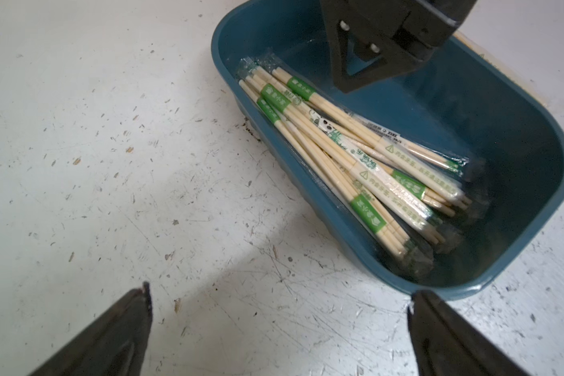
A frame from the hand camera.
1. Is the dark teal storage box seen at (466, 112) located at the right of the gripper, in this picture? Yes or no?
Yes.
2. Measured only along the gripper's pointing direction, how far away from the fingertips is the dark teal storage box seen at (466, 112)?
About 6.1 in.
